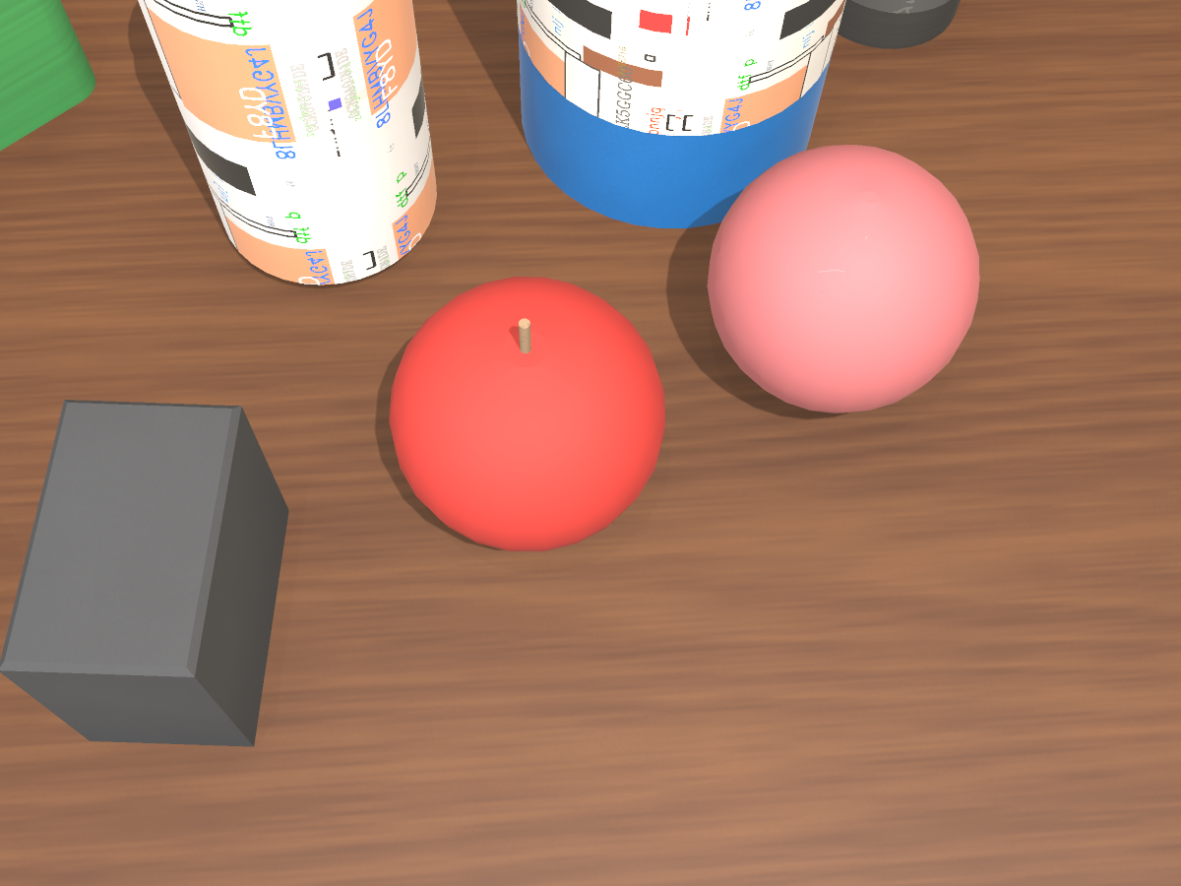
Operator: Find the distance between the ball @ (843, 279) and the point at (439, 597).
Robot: approximately 4.9 inches
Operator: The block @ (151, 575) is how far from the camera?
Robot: approximately 10.1 inches
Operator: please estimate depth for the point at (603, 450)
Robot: approximately 11.1 inches
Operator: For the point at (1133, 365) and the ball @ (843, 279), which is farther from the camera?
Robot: the point at (1133, 365)
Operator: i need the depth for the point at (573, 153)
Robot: approximately 14.1 inches
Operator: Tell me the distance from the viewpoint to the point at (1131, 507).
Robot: approximately 13.1 inches
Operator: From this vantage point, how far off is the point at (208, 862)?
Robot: approximately 11.4 inches
